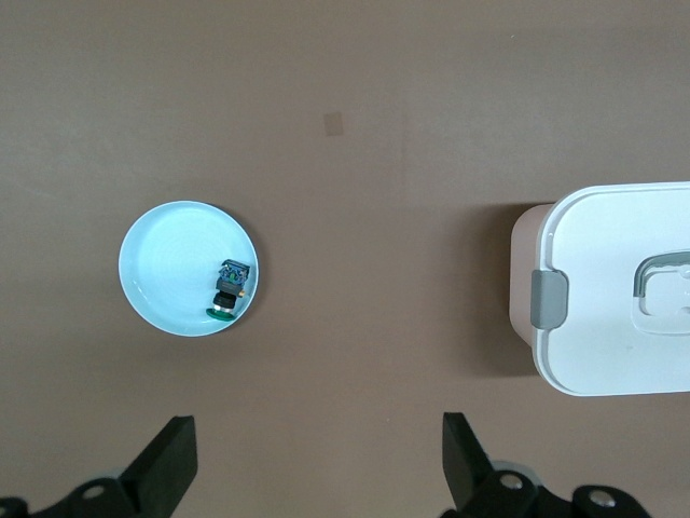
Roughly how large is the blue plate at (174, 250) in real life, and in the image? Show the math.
Actual size ~ 18.5 cm
Opposite edges: (119, 268), (258, 268)
Size in pixels = 258 - 119 = 139 px
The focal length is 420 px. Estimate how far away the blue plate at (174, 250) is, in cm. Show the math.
Depth = focal length * actual size / size in pixels = 420 * 18.5 / 139 = 55.9 cm
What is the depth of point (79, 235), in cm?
56.4
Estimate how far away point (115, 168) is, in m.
0.553
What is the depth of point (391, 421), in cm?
62.7
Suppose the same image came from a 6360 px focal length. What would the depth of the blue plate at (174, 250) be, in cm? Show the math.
Depth = focal length * actual size / size in pixels = 6360 * 18.5 / 139 = 846.5 cm
